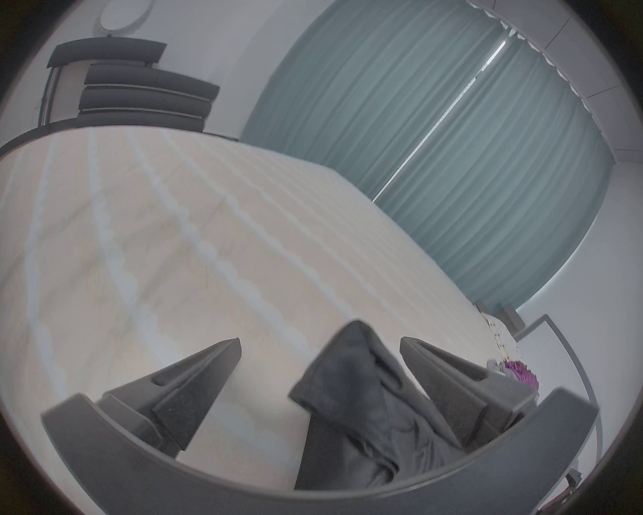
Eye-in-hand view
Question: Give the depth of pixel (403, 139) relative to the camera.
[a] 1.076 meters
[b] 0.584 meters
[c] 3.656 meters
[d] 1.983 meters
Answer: a

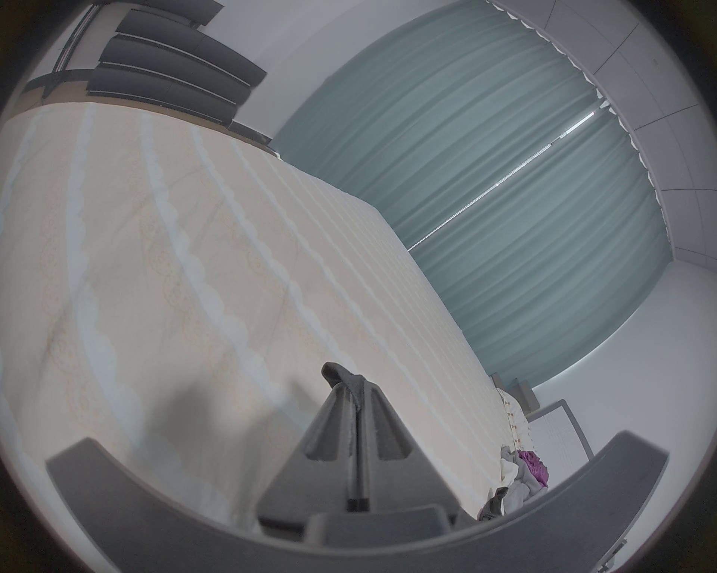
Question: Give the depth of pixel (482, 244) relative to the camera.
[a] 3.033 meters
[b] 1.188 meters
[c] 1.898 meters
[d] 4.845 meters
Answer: b

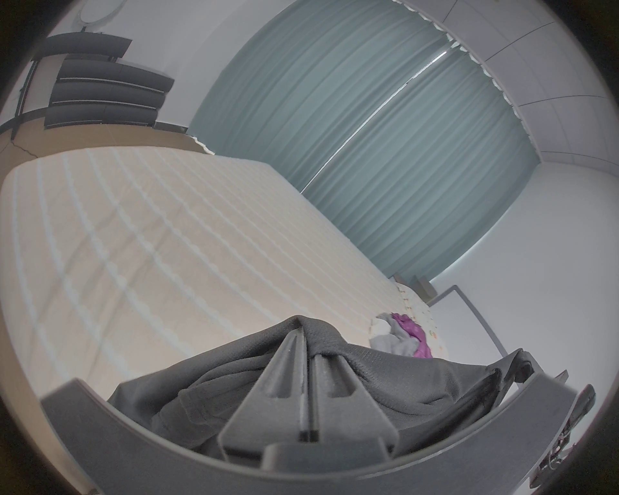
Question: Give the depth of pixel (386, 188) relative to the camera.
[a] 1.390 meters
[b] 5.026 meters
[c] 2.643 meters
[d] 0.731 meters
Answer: a

